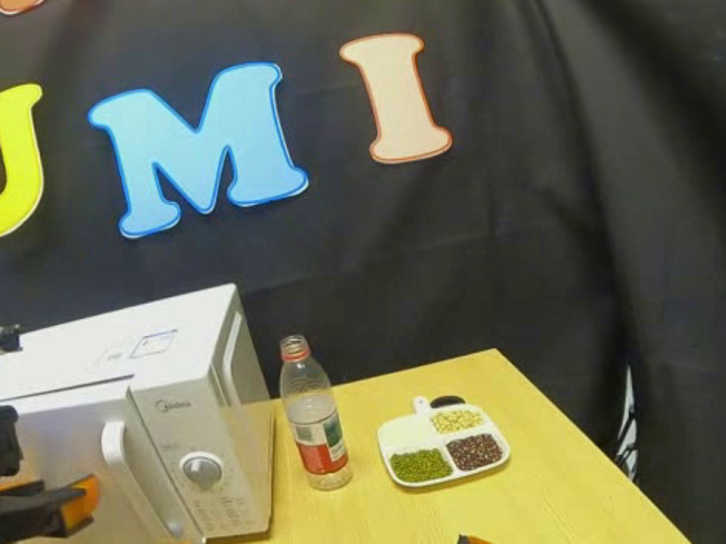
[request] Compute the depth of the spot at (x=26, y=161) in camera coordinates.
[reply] About 69.8 centimeters.
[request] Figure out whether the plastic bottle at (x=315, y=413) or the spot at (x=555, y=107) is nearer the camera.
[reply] The plastic bottle at (x=315, y=413).
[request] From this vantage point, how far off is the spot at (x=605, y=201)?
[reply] About 76.8 centimeters.
